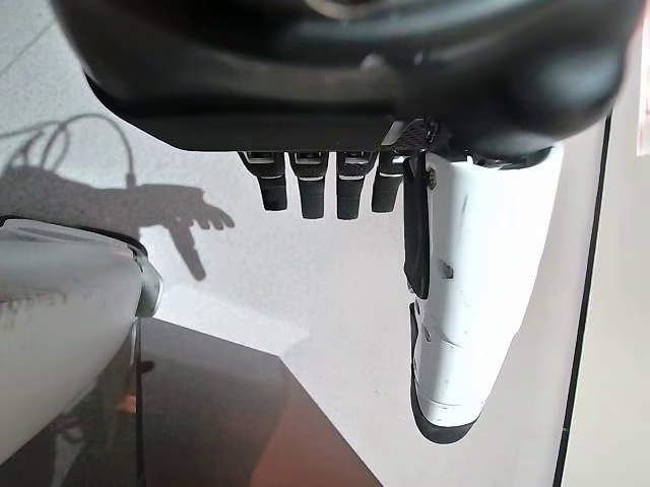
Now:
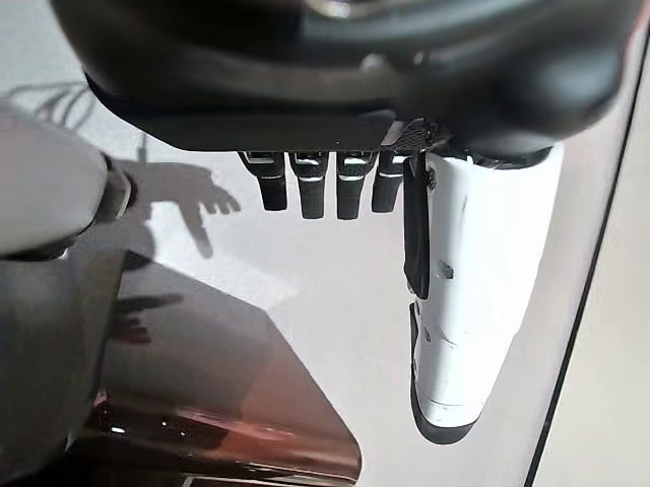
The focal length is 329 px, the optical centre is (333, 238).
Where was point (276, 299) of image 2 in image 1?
[288, 343]
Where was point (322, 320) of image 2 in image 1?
[334, 358]
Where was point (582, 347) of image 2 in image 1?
[589, 352]
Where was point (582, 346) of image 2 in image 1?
[589, 351]
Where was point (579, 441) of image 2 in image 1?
[599, 449]
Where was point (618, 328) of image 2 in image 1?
[622, 329]
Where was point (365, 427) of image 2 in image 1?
[386, 462]
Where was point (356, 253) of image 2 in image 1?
[362, 286]
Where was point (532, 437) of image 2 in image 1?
[552, 449]
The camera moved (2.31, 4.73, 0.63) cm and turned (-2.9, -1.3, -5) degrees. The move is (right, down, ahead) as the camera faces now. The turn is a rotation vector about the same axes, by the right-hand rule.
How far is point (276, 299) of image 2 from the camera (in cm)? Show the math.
Match in image 1: (288, 343)
Lens distortion: small
With the camera's turn undone = (288, 343) rotated by (2.9, 1.3, 5) degrees = (288, 321)
Parallax in y = 321 - 299 = 22 px
Pixels from centre = 321 - 238 = 83 px
Depth = (focal length * move down - pixels from centre * move ahead) / parallax = (329 * 4.73 - 83 * 0.63) / 22 = (1556.17 - 52.29) / 22 = 1503.88 / 22 = 68.4 cm
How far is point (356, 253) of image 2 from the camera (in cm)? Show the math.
Match in image 1: (362, 286)
Lens distortion: small
With the camera's turn undone = (362, 286) rotated by (2.9, 1.3, 5) degrees = (366, 272)
Parallax in y = 272 - 253 = 19 px
Pixels from centre = 272 - 238 = 34 px
Depth = (focal length * move down - pixels from centre * move ahead) / parallax = (329 * 4.73 - 34 * 0.63) / 19 = (1556.17 - 21.42) / 19 = 1534.75 / 19 = 80.8 cm
